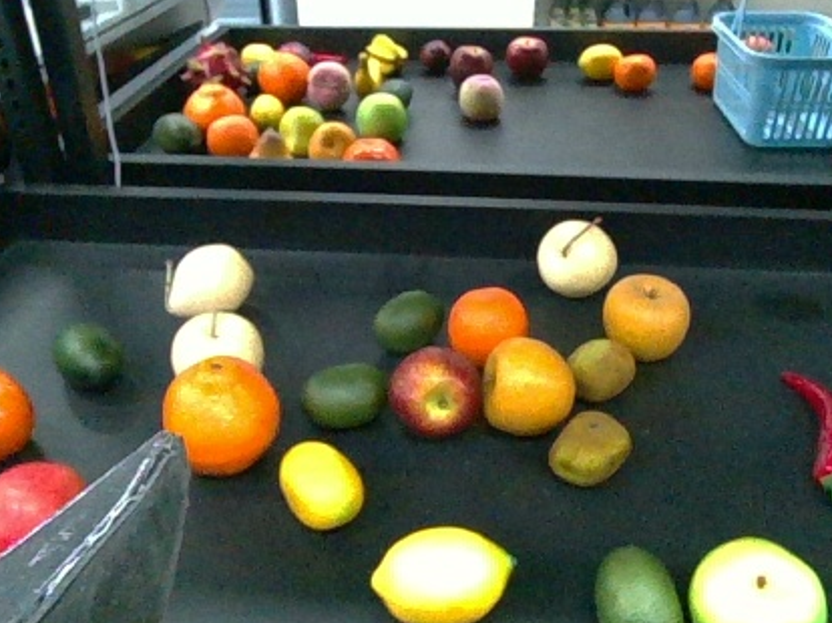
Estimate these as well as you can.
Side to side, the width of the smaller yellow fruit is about 77mm.
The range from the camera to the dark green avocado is 526mm.
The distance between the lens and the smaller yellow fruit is 618mm.
